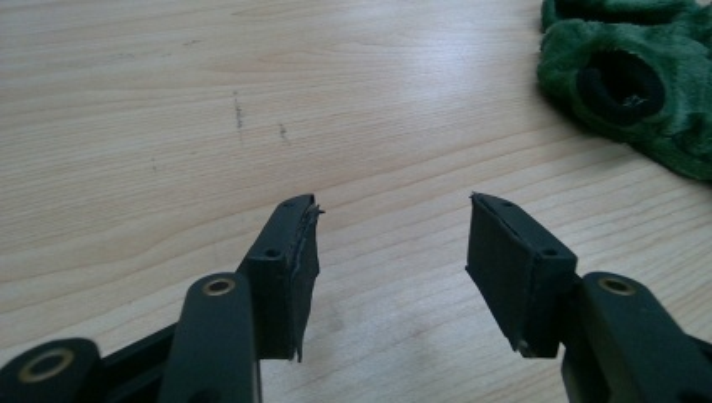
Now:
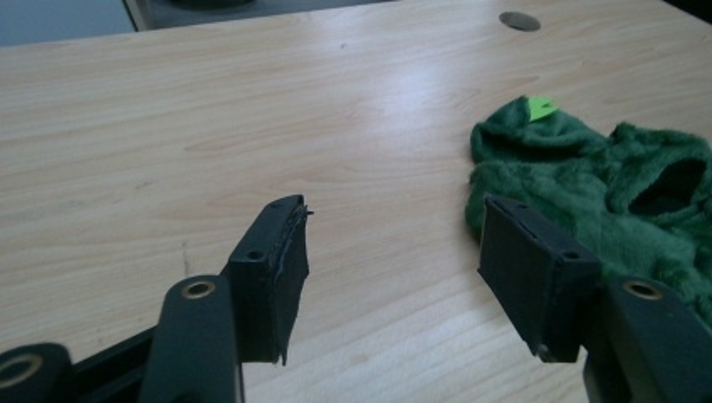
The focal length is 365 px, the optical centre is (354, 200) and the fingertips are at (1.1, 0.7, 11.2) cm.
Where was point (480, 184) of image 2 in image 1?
[554, 44]
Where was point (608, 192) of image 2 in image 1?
[709, 53]
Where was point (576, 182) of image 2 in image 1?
[670, 43]
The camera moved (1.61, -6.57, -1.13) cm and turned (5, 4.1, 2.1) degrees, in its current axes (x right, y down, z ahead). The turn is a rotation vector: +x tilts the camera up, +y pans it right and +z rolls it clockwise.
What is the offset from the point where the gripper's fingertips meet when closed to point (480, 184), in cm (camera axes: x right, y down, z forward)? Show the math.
In image 1: (554, 44)
Lens distortion: small
Corrected for the turn = (554, 44) rotated by (-5, -4.1, -2.1) degrees = (511, 79)
Shift in y = 79 - 184 = -105 px
Pixels from centre = 79 - 200 = -121 px
Depth = (focal length · move down - pixels from centre · move ahead) / shift = (365 · (-6.57) - (-121) · (-1.13)) / (-105) = (-2398.05 - 136.73) / (-105) = -2534.78 / (-105) = 24.1 cm
Right of the camera = (x - centre x) · depth / focal length = (480 - 354) · 24.1 / 365 = 8.3 cm
Down from the camera = (y - centre y) · depth / focal length = (184 - 200) · 24.1 / 365 = -1.1 cm
From the fingertips = (right, down, depth) - fingertips = (8.3, -1.1, 24.1) - (1.1, 0.7, 11.2) = (7.2, -1.8, 12.9) cm
Between the fingers? no
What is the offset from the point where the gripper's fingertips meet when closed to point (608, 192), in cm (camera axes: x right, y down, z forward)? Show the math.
In image 1: (709, 53)
Lens distortion: small
Corrected for the turn = (709, 53) rotated by (-5, -4.1, -2.1) degrees = (647, 85)
Shift in y = 85 - 192 = -107 px
Pixels from centre = 85 - 200 = -115 px
Depth = (focal length · move down - pixels from centre · move ahead) / shift = (365 · (-6.57) - (-115) · (-1.13)) / (-107) = (-2398.05 - 129.95) / (-107) = -2528 / (-107) = 23.6 cm
Right of the camera ≈ 16.6 cm
Down from the camera ≈ -0.6 cm
From the fingertips = (right, down, depth) - fingertips = (16.6, -0.6, 23.6) - (1.1, 0.7, 11.2) = (15.5, -1.3, 12.4) cm
Between the fingers? no
